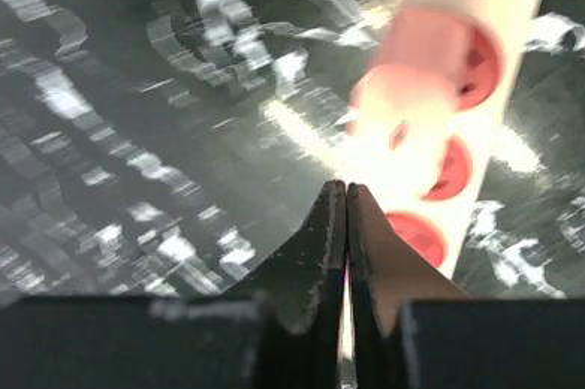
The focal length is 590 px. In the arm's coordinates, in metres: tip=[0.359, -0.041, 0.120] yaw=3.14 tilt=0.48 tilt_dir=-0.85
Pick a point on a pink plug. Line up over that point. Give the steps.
Pink plug: at (409, 93)
Spot straight below the gripper: (390, 119)
Offset right in the image ≈ 0.005 m
Offset up in the image ≈ 0.009 m
Image right, in the arm's axes = (cos(yaw), sin(yaw)) = (cos(3.14), sin(3.14)) = (-1.000, 0.002)
Image up, in the arm's axes = (-sin(yaw), cos(yaw)) = (-0.002, -1.000)
Move = offset right · image right + offset up · image up = 0.005 · (-1.000, 0.002) + 0.009 · (-0.002, -1.000) = (-0.005, -0.009) m
New position = tip + move = (0.359, -0.041) + (-0.005, -0.009) = (0.354, -0.050) m
Distance to move = √((-0.005)² + (-0.009)²) = 0.010 m
Lined up before the move (within 0.02 m)? 0.010 < 0.02, so yes
